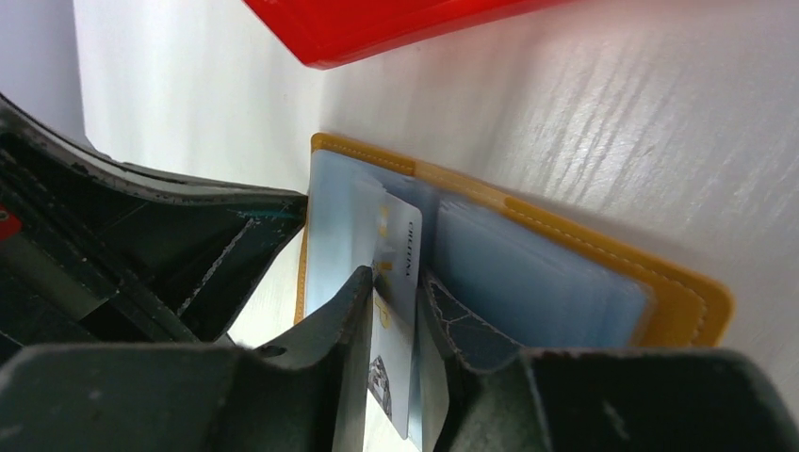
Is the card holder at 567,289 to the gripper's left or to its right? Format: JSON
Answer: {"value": "right"}
